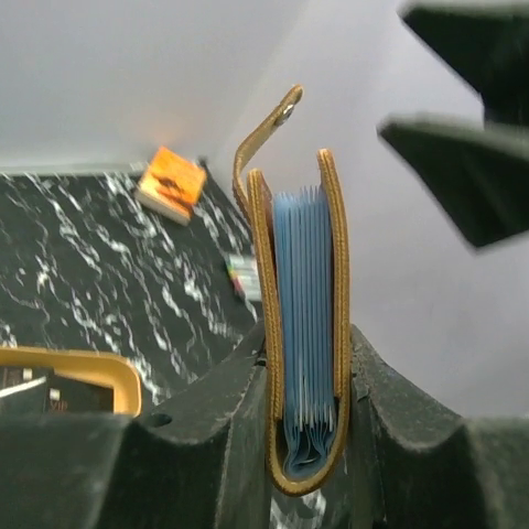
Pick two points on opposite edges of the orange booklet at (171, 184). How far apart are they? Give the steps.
Physical size ≈ 11.6 cm
Edges: (144, 171), (199, 199)
Size in the image = sqrt((199 - 144)^2 + (199 - 171)^2) = 62 px
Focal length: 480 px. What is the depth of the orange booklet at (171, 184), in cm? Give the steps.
Depth = focal length * physical size / size in the image = 480 * 11.6 / 62 = 89.8 cm
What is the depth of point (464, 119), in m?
0.769
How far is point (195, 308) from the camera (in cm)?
79.3
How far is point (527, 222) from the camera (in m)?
0.221
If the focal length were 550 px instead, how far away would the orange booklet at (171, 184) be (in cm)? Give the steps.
Depth = focal length * physical size / size in the image = 550 * 11.6 / 62 = 102.9 cm
